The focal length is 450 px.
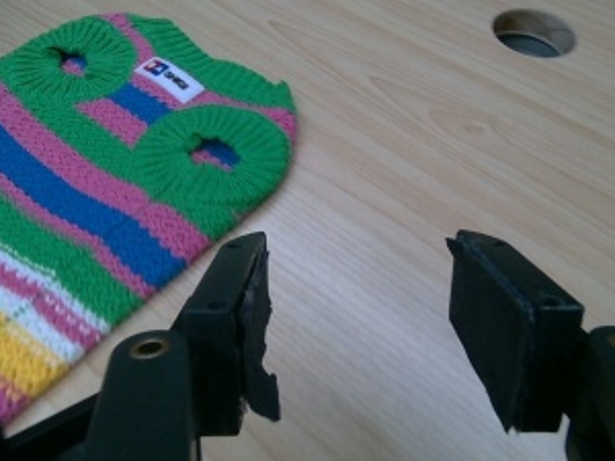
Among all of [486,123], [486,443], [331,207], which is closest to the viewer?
[486,443]

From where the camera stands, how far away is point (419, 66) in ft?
0.813

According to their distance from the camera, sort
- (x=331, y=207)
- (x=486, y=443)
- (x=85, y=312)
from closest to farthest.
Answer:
(x=486, y=443) < (x=85, y=312) < (x=331, y=207)

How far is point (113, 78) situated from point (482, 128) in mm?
189

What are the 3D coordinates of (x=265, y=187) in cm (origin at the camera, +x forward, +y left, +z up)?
(19.5, 1.8, 1.9)

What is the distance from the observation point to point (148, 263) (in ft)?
0.575

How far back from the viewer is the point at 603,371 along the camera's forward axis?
5.9cm

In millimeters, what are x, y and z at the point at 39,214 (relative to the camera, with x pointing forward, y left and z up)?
(186, 110, 7)

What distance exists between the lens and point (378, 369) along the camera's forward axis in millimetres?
154

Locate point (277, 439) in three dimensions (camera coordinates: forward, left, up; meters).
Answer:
(0.142, 0.009, -0.067)

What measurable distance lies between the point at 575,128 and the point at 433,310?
13.1 centimetres

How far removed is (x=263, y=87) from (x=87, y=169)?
3.65 inches

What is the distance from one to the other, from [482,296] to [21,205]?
0.186 m

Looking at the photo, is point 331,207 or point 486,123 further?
point 486,123

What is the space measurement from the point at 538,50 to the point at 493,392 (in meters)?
0.253

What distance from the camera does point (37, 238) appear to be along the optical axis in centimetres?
18.0

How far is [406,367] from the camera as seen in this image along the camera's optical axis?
0.507ft

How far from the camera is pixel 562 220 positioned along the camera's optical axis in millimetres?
189

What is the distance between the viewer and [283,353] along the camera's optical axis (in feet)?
0.518

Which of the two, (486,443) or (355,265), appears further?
(355,265)

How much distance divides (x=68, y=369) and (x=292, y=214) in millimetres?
101

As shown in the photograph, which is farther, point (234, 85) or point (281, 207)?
point (234, 85)

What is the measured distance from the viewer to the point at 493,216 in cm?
19.0
